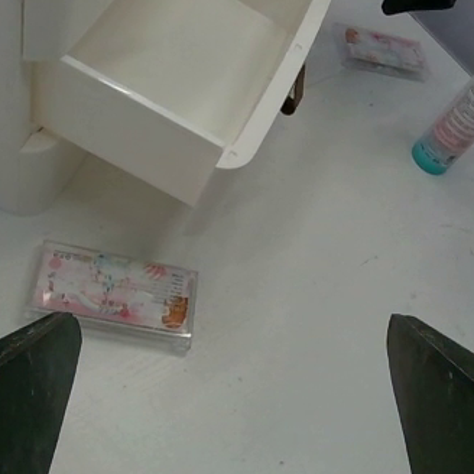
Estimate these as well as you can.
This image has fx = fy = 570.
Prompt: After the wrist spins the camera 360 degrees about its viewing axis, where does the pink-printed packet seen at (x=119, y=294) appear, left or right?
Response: Left.

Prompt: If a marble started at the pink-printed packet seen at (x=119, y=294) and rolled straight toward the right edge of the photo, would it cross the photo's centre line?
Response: Yes.

